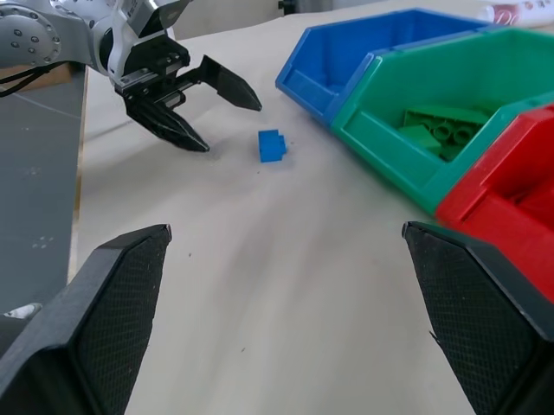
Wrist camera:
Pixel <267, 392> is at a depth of 6.4 inches.
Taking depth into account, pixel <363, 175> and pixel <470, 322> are 8.7 inches apart.
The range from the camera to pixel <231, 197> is 11.2 inches.
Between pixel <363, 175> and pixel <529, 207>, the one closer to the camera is pixel <529, 207>.
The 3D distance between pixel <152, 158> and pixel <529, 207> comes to 12.3 inches.
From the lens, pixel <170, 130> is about 12.2 inches away.
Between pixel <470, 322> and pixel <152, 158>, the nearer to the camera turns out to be pixel <470, 322>.
